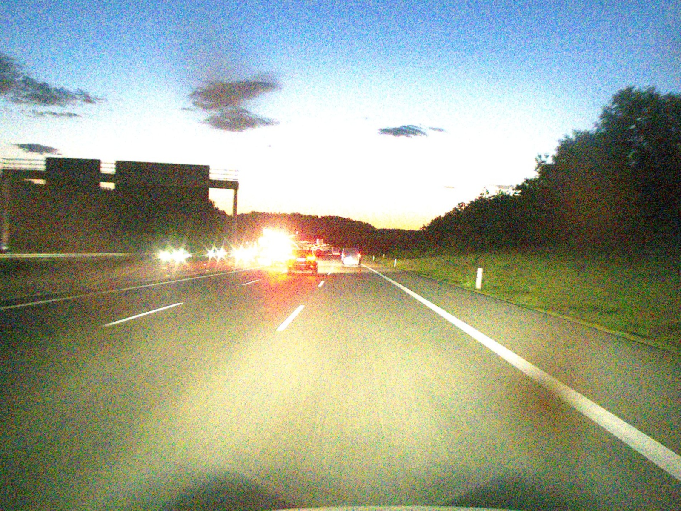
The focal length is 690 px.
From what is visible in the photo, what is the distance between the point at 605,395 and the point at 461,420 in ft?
7.14

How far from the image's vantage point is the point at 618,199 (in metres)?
50.9

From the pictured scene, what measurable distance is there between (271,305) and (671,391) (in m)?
13.3

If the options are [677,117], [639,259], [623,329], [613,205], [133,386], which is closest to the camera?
[133,386]

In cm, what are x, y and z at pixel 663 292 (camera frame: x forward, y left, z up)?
(2084, -996, -110)

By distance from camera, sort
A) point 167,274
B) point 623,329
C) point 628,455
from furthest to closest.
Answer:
point 167,274 > point 623,329 > point 628,455

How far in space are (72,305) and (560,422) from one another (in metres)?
15.0

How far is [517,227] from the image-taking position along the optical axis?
249ft

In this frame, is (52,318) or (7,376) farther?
(52,318)

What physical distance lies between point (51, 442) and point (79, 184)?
65.5 meters

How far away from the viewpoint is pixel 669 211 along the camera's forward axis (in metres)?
38.9

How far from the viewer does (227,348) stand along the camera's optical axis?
10.8 m

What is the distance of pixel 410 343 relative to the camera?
38.2ft

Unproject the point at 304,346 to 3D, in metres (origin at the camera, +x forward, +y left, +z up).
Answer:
(11.18, 0.57, -1.40)

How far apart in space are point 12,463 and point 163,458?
1023mm

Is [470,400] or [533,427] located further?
[470,400]

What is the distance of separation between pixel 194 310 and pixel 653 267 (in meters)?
15.5

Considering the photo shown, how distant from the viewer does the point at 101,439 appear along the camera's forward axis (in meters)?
5.59

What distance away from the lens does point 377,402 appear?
275 inches

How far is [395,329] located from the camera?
13.8 m

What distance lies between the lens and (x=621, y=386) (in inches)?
317

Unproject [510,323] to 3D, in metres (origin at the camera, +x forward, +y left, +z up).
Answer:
(15.42, -3.84, -1.47)
